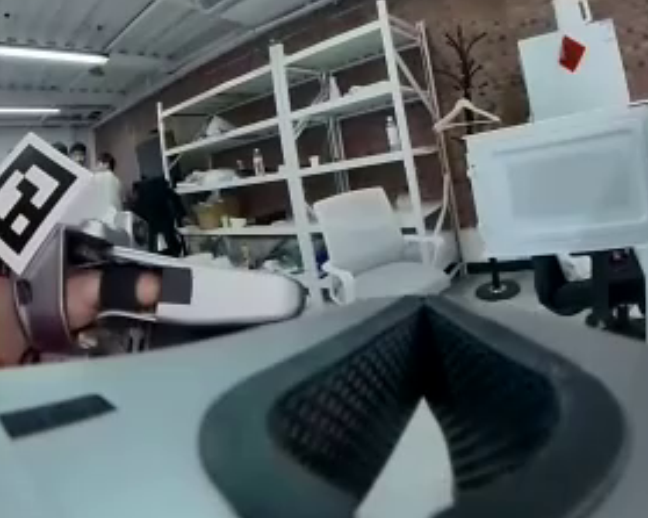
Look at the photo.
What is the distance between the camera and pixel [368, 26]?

5.8 ft

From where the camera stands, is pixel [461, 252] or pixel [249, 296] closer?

Pixel [249, 296]

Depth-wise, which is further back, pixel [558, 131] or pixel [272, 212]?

Pixel [272, 212]

